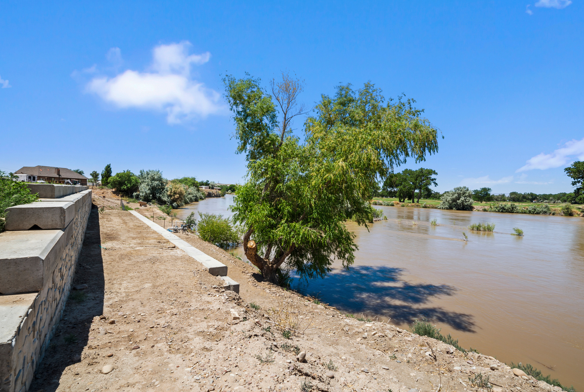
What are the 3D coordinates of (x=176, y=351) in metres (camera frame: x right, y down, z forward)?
(-1.43, 1.95, 3.54)

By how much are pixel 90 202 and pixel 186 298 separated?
12678 millimetres

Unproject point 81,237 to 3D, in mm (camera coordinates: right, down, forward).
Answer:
(-5983, 1176, 8198)

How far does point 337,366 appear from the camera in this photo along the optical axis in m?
3.89

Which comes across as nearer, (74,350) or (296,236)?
(74,350)

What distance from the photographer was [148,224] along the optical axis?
14.2 metres

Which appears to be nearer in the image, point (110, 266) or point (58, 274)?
point (58, 274)

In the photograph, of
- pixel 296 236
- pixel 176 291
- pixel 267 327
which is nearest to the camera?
pixel 267 327

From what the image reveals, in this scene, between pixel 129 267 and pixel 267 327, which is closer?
pixel 267 327

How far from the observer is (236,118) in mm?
9759

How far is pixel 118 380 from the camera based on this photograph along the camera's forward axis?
9.64ft

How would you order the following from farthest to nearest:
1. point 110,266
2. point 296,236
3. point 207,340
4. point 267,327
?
point 296,236 > point 110,266 > point 267,327 > point 207,340

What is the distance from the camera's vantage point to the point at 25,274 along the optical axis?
2.86 metres

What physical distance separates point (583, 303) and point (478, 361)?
9486 mm

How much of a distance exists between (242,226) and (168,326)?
20.6 ft

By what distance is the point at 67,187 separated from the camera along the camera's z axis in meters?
8.40

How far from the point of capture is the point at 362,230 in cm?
2635

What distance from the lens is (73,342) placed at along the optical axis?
356cm

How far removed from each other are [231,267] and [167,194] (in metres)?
38.2

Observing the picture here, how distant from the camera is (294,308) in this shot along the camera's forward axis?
6.91m

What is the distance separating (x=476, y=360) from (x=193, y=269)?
20.0ft

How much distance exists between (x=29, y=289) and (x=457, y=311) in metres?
10.5

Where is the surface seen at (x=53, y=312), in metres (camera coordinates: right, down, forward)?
(-3.05, 1.50, 3.70)
